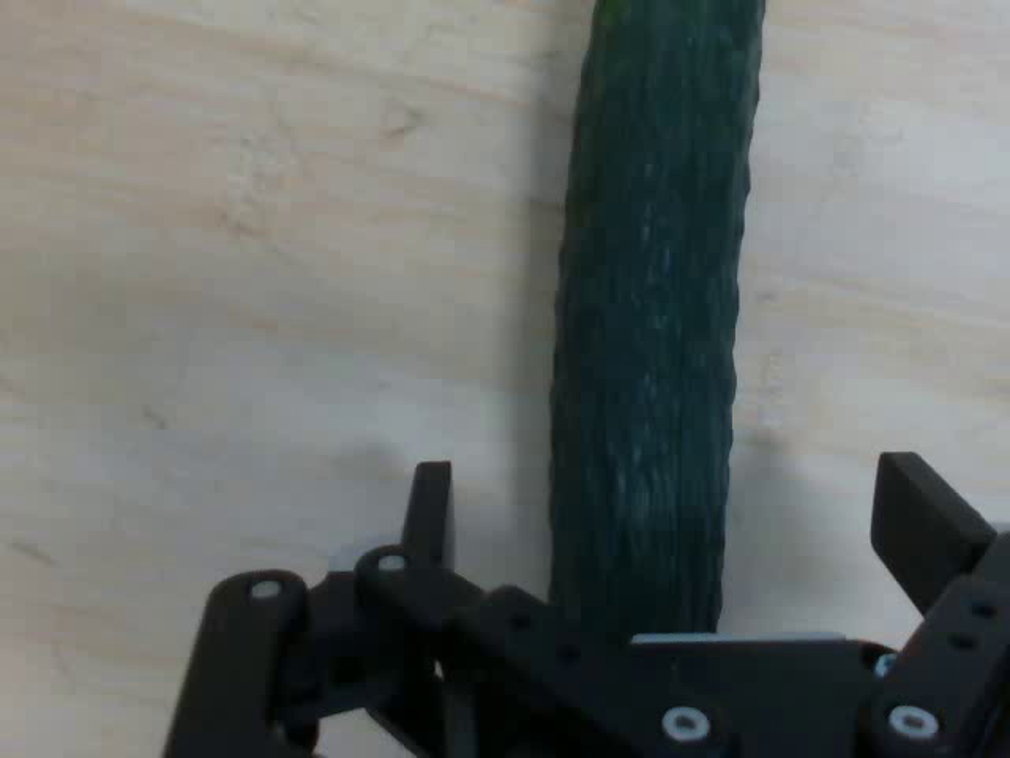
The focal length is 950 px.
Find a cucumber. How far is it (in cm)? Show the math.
Pixel: (643, 390)
Opposite edges: (555, 310), (735, 323)
Size in the image = sqrt((735 - 555)^2 + (323 - 310)^2) = 180 px
Actual size: about 3.7 cm
Distance = focal length * actual size / size in the image = 950 * 3.7 / 180 = 19.5 cm
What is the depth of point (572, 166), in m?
0.207
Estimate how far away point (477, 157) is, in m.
0.232
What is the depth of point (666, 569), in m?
0.182
